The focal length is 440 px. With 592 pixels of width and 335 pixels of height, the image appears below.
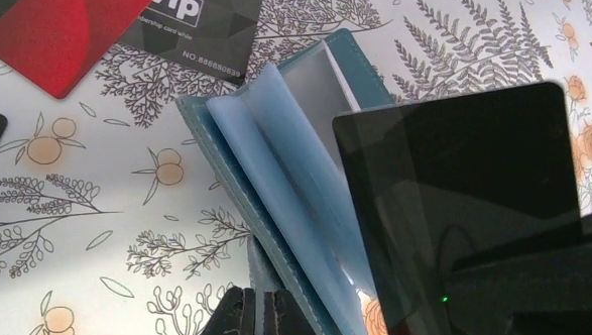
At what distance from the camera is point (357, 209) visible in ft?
0.42

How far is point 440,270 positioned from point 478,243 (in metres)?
0.01

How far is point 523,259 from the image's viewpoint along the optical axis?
0.360 ft

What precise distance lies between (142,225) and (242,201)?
71 millimetres

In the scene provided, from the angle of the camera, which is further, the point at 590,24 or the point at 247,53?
the point at 590,24

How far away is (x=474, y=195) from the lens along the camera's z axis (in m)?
0.11

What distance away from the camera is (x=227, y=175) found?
111mm

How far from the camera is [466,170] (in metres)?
0.11

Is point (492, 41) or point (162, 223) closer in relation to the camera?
point (162, 223)

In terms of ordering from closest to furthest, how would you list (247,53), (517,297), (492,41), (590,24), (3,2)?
(517,297)
(3,2)
(247,53)
(492,41)
(590,24)

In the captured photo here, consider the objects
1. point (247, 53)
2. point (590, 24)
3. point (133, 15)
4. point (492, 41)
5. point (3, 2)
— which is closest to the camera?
point (3, 2)

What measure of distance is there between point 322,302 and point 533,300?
0.05m

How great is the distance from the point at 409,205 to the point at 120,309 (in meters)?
0.11

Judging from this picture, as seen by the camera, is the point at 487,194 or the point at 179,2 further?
the point at 179,2

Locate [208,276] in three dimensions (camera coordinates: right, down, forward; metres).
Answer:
(-0.035, 0.044, 0.173)

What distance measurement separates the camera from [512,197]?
0.354ft

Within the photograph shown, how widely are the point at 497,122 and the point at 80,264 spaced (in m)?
0.14

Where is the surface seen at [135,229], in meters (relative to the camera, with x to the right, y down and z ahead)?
(-0.062, 0.024, 0.163)

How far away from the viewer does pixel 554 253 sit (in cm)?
10.6

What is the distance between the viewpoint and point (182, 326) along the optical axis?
0.17 m

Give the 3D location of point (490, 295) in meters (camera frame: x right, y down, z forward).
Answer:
(0.047, 0.031, 0.112)

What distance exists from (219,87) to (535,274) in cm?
13.7

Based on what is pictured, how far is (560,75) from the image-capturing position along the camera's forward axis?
1.033 feet
